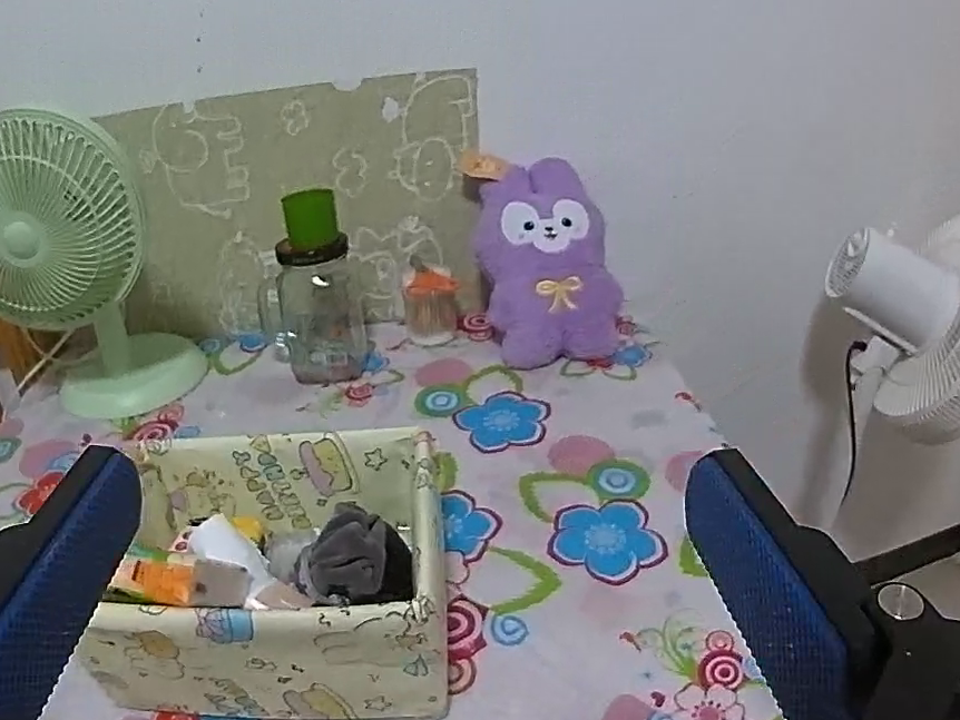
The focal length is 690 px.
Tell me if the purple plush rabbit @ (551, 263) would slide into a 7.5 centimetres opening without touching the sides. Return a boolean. False
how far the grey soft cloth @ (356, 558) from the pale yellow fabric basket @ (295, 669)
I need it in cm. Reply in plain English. About 6.9 centimetres, straight-line.
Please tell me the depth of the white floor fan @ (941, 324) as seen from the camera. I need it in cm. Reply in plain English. Maybe 60.2 centimetres.
